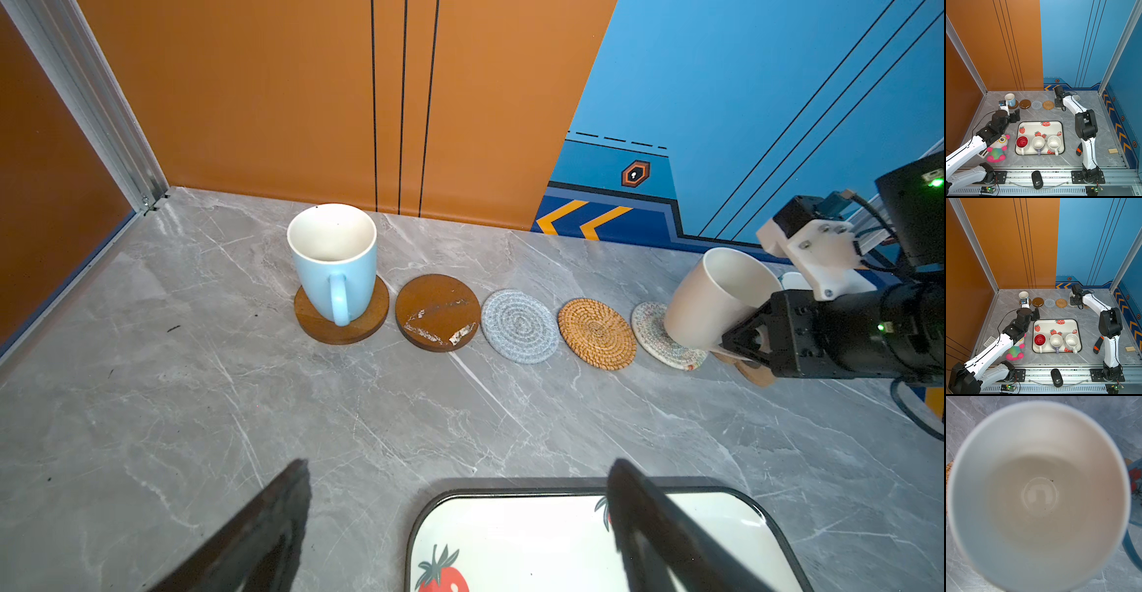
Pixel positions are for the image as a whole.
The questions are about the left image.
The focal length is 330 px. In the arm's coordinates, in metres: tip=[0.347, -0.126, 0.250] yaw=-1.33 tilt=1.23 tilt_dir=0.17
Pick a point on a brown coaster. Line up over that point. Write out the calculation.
Brown coaster: at (311, 322)
Spot straight below the gripper: (400, 574)
Gap right in the picture ~ -0.125 m
Gap up in the picture ~ 0.209 m
Picture right, in the arm's axes = (cos(yaw), sin(yaw)) = (cos(-1.33), sin(-1.33)) = (0.238, -0.971)
Picture up, in the arm's axes = (-sin(yaw), cos(yaw)) = (0.971, 0.238)
Move = gap right * picture right + gap up * picture up = -0.125 * (0.238, -0.971) + 0.209 * (0.971, 0.238) = (0.173, 0.171) m
Target = tip + move = (0.347, -0.126) + (0.173, 0.171) = (0.520, 0.045) m
Length of the move = sqrt(0.173**2 + 0.171**2) = 0.243 m
Lined up already (within 0.02 m)? 0.243 >= 0.02, so no
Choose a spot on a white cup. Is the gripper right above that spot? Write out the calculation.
White cup: at (715, 298)
Spot straight below the gripper: (400, 574)
Gap right in the picture ~ 0.303 m
Gap up in the picture ~ 0.207 m
Picture right, in the arm's axes = (cos(yaw), sin(yaw)) = (cos(-1.33), sin(-1.33)) = (0.238, -0.971)
Picture up, in the arm's axes = (-sin(yaw), cos(yaw)) = (0.971, 0.238)
Move = gap right * picture right + gap up * picture up = 0.303 * (0.238, -0.971) + 0.207 * (0.971, 0.238) = (0.273, -0.245) m
Target = tip + move = (0.347, -0.126) + (0.273, -0.245) = (0.620, -0.371) m
Length of the move = sqrt(0.273**2 + (-0.245)**2) = 0.367 m
Lined up (within 0.02 m)? 0.367 >= 0.02, so no
